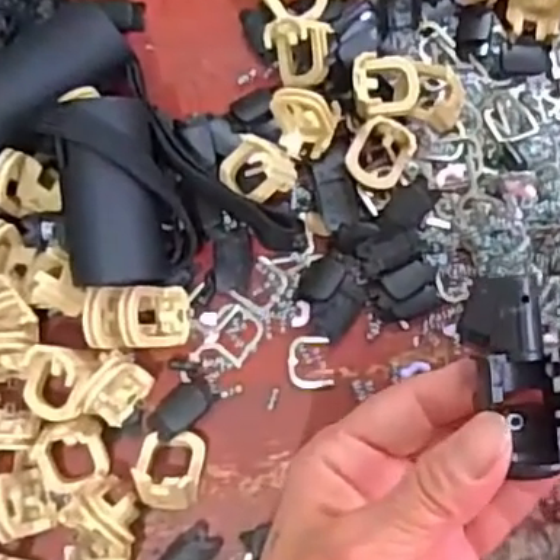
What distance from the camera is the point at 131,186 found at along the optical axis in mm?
281

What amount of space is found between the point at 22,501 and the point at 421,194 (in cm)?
17.4

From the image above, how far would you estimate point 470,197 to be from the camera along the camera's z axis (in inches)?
11.64

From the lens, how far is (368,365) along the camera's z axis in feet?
0.972

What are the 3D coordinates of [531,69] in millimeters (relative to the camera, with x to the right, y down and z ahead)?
(97, -81, 301)

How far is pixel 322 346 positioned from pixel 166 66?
12.4 cm

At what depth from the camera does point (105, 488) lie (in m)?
0.287

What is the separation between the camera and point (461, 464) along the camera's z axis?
8.06 inches

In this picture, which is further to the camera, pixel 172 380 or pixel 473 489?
pixel 172 380

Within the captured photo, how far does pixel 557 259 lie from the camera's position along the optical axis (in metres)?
0.286

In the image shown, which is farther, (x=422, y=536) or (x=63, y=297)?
(x=63, y=297)

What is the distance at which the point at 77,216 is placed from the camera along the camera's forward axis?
0.283 m

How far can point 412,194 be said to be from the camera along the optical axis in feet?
0.969

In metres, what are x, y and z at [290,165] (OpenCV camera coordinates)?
(0.005, -0.043, 0.305)

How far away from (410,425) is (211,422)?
0.087 m

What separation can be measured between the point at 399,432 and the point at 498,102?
14.1 cm

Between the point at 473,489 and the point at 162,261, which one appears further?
the point at 162,261

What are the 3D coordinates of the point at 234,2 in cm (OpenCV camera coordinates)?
(-1.7, -10.9, 32.6)

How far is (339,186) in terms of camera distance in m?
0.300

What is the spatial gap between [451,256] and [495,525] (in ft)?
0.330

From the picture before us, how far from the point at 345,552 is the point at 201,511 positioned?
0.329ft
